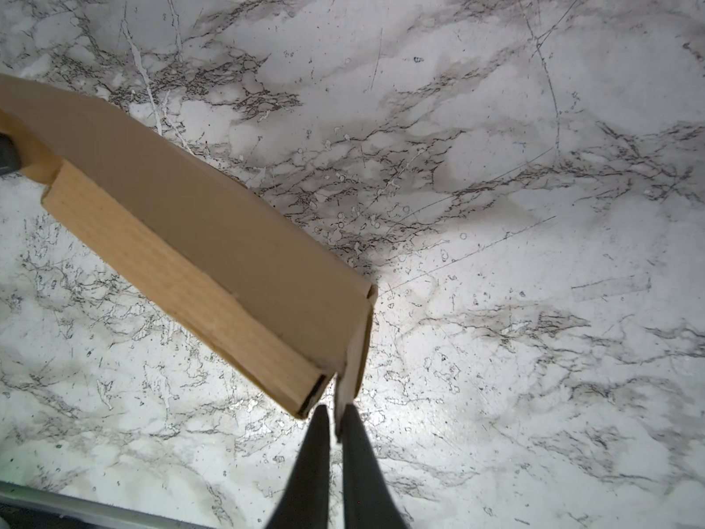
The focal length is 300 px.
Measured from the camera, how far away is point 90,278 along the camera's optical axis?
0.301 m

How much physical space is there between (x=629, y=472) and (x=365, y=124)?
347mm

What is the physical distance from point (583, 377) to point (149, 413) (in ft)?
1.304

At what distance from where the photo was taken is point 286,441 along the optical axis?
0.906 ft

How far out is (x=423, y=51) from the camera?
0.275 metres

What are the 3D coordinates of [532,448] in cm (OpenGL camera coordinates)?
(14.9, -14.1, -25.5)

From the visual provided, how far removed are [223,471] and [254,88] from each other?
34.9cm

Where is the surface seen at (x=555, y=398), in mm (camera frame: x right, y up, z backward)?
(167, -103, -255)

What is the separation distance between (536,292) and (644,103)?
0.173m

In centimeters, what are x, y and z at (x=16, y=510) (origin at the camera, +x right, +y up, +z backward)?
(-34.7, -23.7, -29.6)

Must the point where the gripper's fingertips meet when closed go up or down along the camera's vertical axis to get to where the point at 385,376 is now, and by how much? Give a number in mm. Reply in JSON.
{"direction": "down", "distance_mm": 44}

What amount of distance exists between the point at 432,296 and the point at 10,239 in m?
0.458

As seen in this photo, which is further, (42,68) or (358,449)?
(42,68)

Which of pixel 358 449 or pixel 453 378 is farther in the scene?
pixel 453 378

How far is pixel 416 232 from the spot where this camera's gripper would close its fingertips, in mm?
199

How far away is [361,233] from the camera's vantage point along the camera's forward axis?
0.903 ft

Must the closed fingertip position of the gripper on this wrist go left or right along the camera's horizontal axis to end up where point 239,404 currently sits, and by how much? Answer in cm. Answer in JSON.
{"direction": "left", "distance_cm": 10.5}

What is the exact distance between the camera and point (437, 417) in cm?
26.4

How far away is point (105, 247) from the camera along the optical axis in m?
0.111

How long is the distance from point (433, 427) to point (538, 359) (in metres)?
0.104

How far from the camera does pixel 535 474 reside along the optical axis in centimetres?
25.5

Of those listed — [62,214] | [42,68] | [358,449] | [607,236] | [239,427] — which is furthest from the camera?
[42,68]

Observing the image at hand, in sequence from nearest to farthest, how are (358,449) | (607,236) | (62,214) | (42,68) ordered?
(358,449), (62,214), (607,236), (42,68)

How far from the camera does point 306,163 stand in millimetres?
283

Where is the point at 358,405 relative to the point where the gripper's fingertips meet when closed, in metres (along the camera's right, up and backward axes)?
(0.008, -0.070, -0.173)

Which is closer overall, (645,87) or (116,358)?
(645,87)

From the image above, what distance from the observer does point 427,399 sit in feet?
0.869
